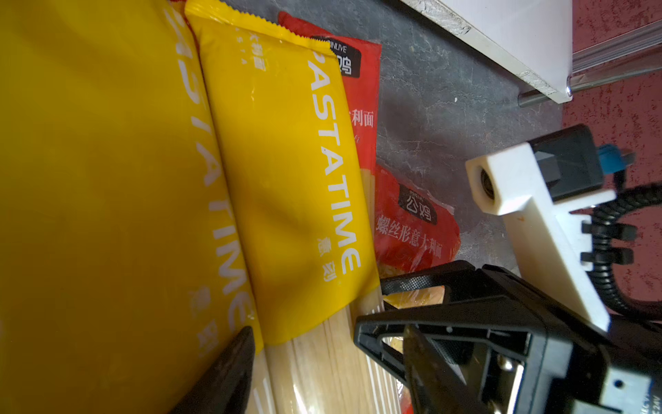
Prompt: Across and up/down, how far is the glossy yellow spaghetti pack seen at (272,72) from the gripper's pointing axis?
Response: The gripper should go 0.027 m to the left and 0.091 m up.

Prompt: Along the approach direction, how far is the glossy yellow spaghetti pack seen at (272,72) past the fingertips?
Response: That'd be 0.073 m.

